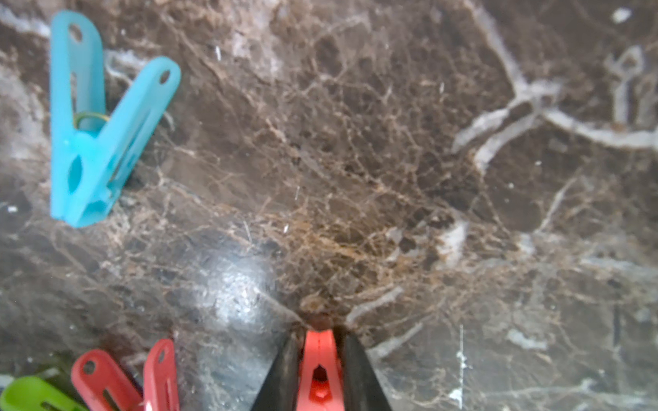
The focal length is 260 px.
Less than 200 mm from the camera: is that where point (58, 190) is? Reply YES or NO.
YES
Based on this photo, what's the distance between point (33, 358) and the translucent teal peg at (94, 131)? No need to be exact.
94 mm
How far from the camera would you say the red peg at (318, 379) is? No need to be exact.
92 mm
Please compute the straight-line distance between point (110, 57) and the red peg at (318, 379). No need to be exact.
122 mm
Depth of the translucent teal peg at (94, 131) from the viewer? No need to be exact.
74 mm
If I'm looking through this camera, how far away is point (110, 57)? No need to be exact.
78 mm
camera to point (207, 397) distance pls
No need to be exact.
101 mm
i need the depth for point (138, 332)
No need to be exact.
95 mm
